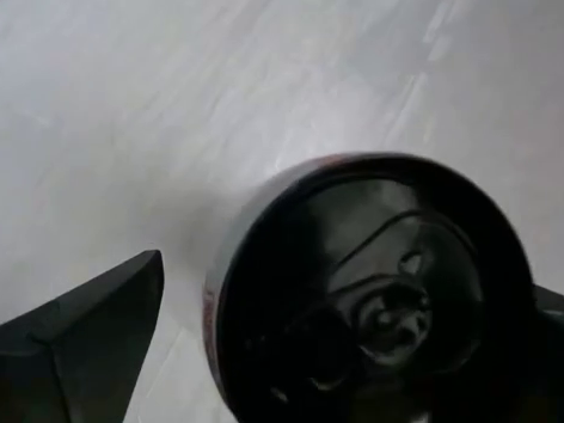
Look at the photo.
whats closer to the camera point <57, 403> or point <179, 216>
point <57, 403>
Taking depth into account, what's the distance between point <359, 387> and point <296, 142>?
roughly 17.3 centimetres
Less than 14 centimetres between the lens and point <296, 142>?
no
